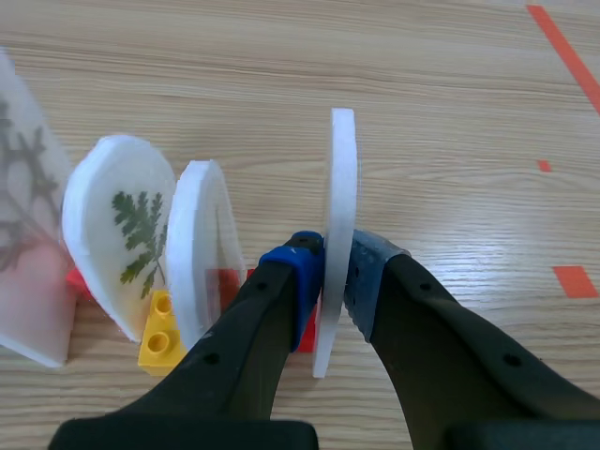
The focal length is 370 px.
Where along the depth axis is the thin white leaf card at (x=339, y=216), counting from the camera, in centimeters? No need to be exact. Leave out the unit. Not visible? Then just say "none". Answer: 11
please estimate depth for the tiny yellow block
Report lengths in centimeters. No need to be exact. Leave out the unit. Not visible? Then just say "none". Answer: 14
